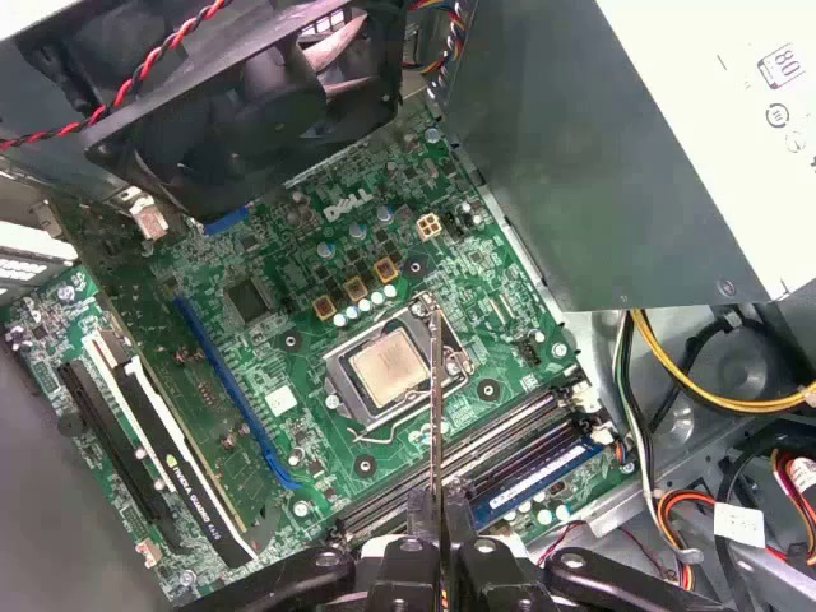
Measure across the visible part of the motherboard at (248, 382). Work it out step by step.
Real size ≈ 24.8 cm
Edge pixels: (71, 435), (541, 297)
Size in pixels = √((541 − 71)² + (435 − 297)²) = 490 px
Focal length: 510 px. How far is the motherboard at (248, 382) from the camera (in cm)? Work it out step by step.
Depth = focal length × real size ÷ size in pixels = 510 × 24.8 ÷ 490 = 25.8 cm
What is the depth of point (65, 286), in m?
0.247
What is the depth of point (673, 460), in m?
0.277
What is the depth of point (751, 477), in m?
0.271
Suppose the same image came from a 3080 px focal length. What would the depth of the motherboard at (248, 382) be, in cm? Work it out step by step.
Depth = focal length × real size ÷ size in pixels = 3080 × 24.8 ÷ 490 = 155.9 cm
